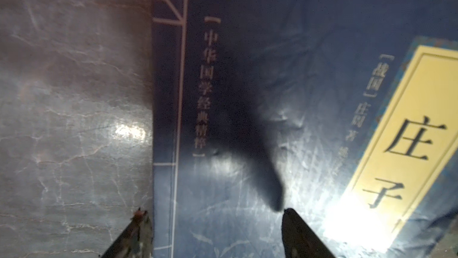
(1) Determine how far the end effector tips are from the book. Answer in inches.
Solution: 3.3 inches
